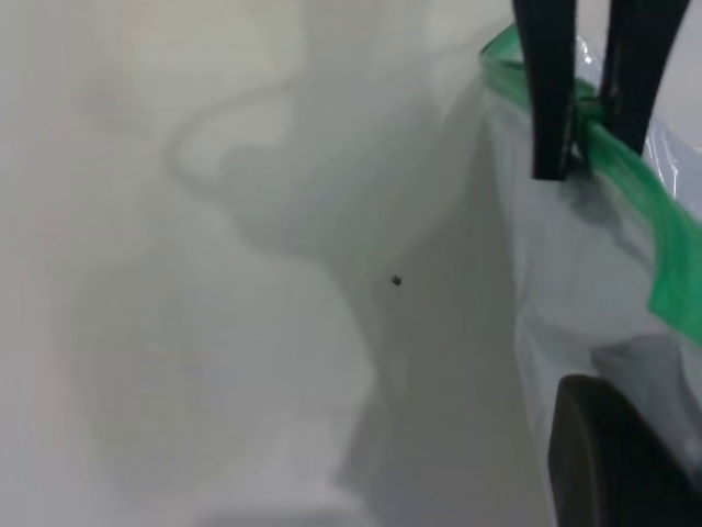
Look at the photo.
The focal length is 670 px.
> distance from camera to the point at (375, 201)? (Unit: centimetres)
Roughly 31.9 cm.
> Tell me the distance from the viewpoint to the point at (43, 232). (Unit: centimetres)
Approximately 29.7 cm.
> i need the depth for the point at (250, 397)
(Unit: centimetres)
28.2 cm from the camera.
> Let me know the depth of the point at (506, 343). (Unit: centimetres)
The depth is 30.2 cm.
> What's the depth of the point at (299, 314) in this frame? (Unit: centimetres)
It's about 29.7 cm away.
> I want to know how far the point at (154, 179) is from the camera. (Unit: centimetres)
Looks like 31.0 cm.
